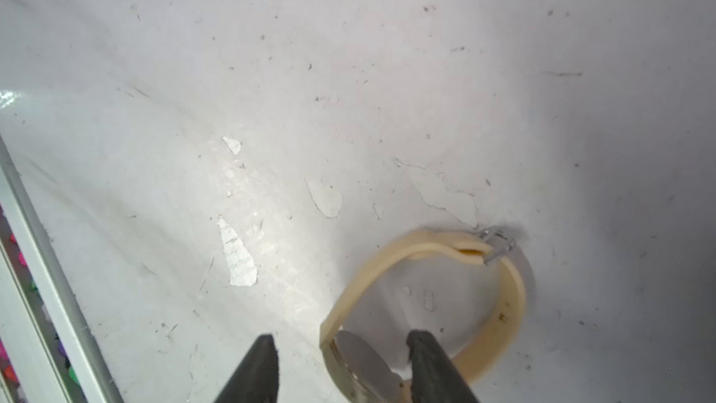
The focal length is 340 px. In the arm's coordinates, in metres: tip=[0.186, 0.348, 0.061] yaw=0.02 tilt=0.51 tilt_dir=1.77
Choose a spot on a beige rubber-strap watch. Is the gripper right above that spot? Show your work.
Beige rubber-strap watch: pixel (384, 401)
Where the gripper would land: (349, 318)
Gap right in the image ≈ 0.013 m
Gap up in the image ≈ -0.023 m
Image right, in the arm's axes = (cos(yaw), sin(yaw)) = (cos(0.02), sin(0.02)) = (1.000, 0.020)
Image up, in the arm's axes = (-sin(yaw), cos(yaw)) = (-0.020, 1.000)
Move = gap right × image right + gap up × image up = 0.013 × (1.000, 0.020) + (-0.023) × (-0.020, 1.000) = (0.013, -0.023) m
Target = tip + move = (0.186, 0.348) + (0.013, -0.023) = (0.199, 0.325) m
Distance to move = √(0.013² + (-0.023)²) = 0.026 m
Lined up (within 0.02 m)? 0.026 ≥ 0.02, so no
